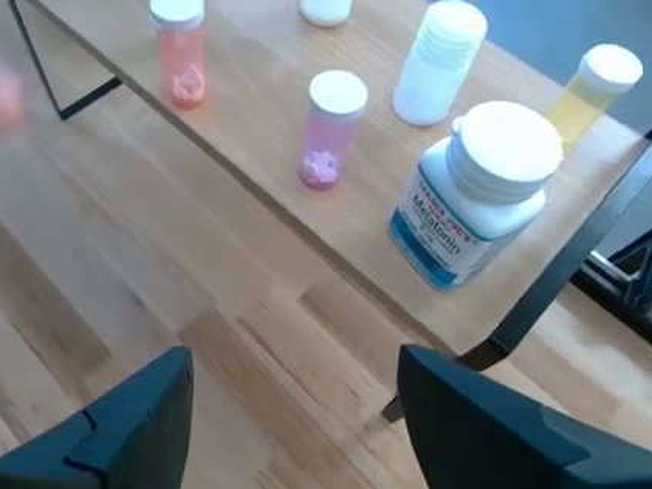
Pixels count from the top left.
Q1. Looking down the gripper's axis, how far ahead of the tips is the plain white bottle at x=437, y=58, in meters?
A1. 0.186 m.

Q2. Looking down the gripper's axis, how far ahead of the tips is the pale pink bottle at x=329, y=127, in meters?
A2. 0.146 m.

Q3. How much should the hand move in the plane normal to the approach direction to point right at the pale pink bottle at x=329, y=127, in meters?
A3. 0.023 m right, then 0.040 m up.

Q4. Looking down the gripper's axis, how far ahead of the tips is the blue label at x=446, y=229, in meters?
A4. 0.117 m.

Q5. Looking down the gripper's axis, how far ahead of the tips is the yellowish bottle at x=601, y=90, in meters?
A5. 0.164 m.

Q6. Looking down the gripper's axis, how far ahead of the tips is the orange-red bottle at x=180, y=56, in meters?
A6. 0.198 m.

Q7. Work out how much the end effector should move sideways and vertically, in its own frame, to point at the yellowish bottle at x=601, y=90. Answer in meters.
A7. 0.157 m right, then 0.057 m up.

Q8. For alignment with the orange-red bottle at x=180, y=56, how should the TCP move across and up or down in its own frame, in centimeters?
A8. 5.2 cm left, then 7.4 cm up.

